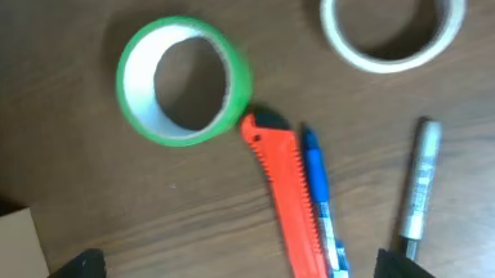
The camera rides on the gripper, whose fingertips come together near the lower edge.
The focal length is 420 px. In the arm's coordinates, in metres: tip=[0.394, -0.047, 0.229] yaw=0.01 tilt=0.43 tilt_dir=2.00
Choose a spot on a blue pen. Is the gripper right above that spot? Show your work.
Blue pen: pixel (315, 165)
Going straight down, the gripper lands at: (299, 153)
Gap right in the picture ≈ 0.011 m
Gap up in the picture ≈ -0.008 m
Picture right, in the arm's axes = (cos(yaw), sin(yaw)) = (cos(0.01), sin(0.01)) = (1.000, 0.010)
Picture up, in the arm's axes = (-sin(yaw), cos(yaw)) = (-0.010, 1.000)
Move = gap right * picture right + gap up * picture up = 0.011 * (1.000, 0.010) + (-0.008) * (-0.010, 1.000) = (0.011, -0.008) m
New position = tip + move = (0.394, -0.047) + (0.011, -0.008) = (0.405, -0.055) m
Length of the move = sqrt(0.011^2 + (-0.008)^2) = 0.014 m
Lined up (within 0.02 m)? 0.014 < 0.02, so yes
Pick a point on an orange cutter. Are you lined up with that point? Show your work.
Orange cutter: pixel (268, 135)
Going straight down, the gripper lands at: (299, 153)
Gap right in the picture ≈ -0.024 m
Gap up in the picture ≈ 0.013 m
Picture right, in the arm's axes = (cos(yaw), sin(yaw)) = (cos(0.01), sin(0.01)) = (1.000, 0.010)
Picture up, in the arm's axes = (-sin(yaw), cos(yaw)) = (-0.010, 1.000)
Move = gap right * picture right + gap up * picture up = -0.024 * (1.000, 0.010) + 0.013 * (-0.010, 1.000) = (-0.024, 0.013) m
New position = tip + move = (0.394, -0.047) + (-0.024, 0.013) = (0.370, -0.034) m
Length of the move = sqrt((-0.024)^2 + 0.013^2) = 0.027 m
Lined up (within 0.02 m)? 0.027 >= 0.02, so no
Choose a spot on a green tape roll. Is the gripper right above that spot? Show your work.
Green tape roll: pixel (172, 30)
Going straight down, the gripper lands at: (299, 153)
Gap right in the picture ≈ -0.090 m
Gap up in the picture ≈ 0.089 m
Picture right, in the arm's axes = (cos(yaw), sin(yaw)) = (cos(0.01), sin(0.01)) = (1.000, 0.010)
Picture up, in the arm's axes = (-sin(yaw), cos(yaw)) = (-0.010, 1.000)
Move = gap right * picture right + gap up * picture up = -0.090 * (1.000, 0.010) + 0.089 * (-0.010, 1.000) = (-0.091, 0.088) m
New position = tip + move = (0.394, -0.047) + (-0.091, 0.088) = (0.303, 0.041) m
Length of the move = sqrt((-0.091)^2 + 0.088^2) = 0.127 m
Lined up (within 0.02 m)? 0.127 >= 0.02, so no
